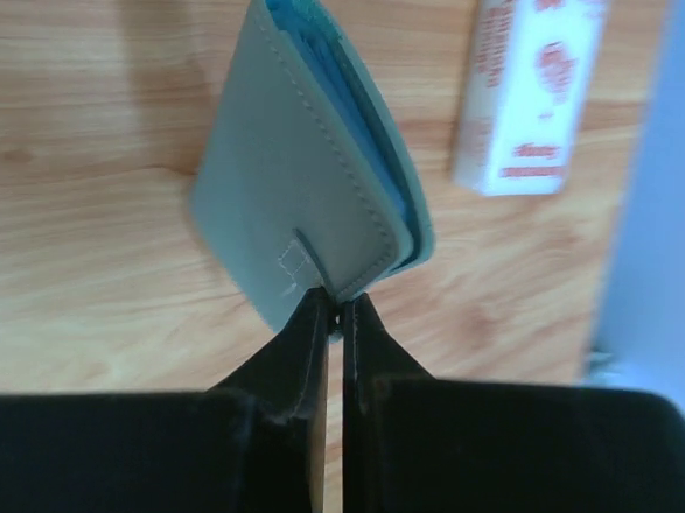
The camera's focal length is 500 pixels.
> What's the length of the vector from the spot at pixel 666,276 to the spot at pixel 308,345 in centimetres? Roughly is fine. Write numbers in words.
Forty-six centimetres
> Compute the depth of the spot at pixel 308,345 in camera coordinates. Give it in centimetres. Roughly is fine. Write numbers in words.
Ten centimetres
> What's the length of the vector from the spot at pixel 103,212 to the spot at pixel 86,260 in centimetres? Roughly is fine. Write numbers in words.
Two centimetres
